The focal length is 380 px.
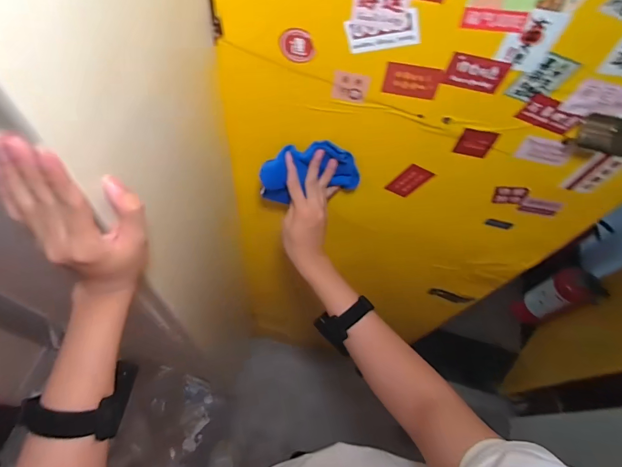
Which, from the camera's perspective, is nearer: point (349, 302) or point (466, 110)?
point (466, 110)

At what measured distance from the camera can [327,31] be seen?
369mm

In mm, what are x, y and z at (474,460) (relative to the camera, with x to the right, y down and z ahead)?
(142, 198, 344)

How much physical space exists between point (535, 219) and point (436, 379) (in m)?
0.287

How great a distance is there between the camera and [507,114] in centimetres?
41.3

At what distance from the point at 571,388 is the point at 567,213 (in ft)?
4.653

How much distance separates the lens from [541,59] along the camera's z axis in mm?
351

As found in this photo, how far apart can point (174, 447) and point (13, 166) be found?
145.2 cm

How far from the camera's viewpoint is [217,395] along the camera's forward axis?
1479mm

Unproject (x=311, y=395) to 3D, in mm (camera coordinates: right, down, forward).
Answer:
(0, 624, 1485)

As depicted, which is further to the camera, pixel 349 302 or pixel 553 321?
pixel 553 321

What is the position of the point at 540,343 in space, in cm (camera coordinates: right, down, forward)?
(99.5, 47.5, 170.9)

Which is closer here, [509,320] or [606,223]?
[606,223]

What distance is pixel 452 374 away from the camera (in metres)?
1.779

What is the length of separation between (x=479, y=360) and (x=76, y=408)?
1690mm

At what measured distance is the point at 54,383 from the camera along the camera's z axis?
31.8 cm

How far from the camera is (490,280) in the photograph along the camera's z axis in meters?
0.739

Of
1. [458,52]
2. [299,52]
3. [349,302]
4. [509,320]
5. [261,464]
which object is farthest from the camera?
[509,320]

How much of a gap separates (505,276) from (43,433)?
0.705m

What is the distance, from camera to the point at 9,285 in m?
0.946

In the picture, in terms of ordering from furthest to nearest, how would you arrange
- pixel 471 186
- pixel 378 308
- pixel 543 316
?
1. pixel 543 316
2. pixel 378 308
3. pixel 471 186

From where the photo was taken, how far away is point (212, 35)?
1.305 feet

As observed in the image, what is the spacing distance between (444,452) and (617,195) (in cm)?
36.9
